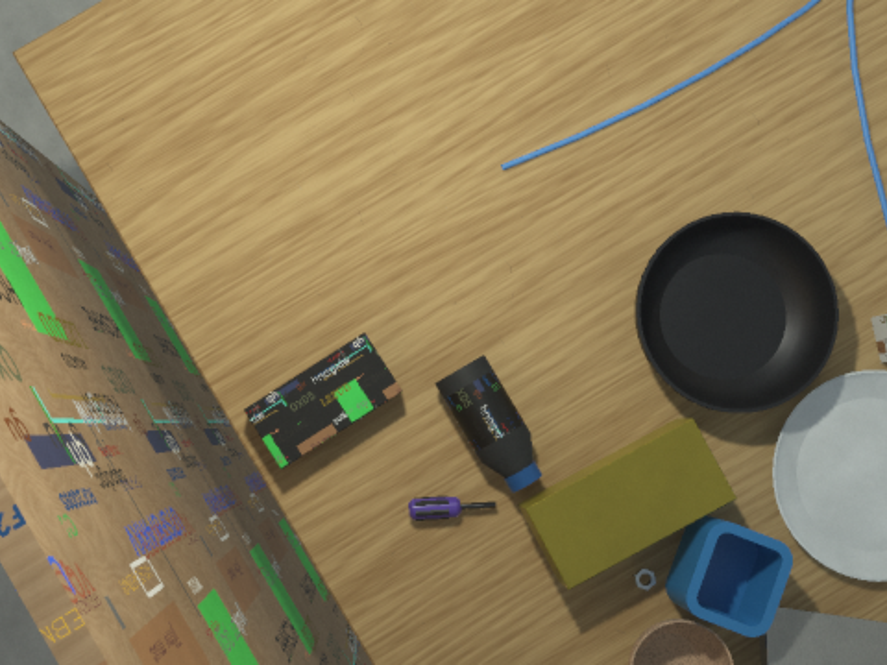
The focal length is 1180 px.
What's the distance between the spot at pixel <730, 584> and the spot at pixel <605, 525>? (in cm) About 13.5 cm.
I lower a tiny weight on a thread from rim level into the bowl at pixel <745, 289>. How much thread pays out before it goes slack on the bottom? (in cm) About 4.1 cm.
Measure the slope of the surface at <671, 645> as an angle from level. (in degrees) About 1 deg.
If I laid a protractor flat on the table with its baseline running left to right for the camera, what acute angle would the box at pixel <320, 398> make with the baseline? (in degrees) About 33 deg.
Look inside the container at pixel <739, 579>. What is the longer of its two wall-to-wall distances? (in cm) About 6.3 cm.
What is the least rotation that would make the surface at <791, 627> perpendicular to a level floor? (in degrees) About 61 deg.
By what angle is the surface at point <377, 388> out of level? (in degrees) About 0 deg.
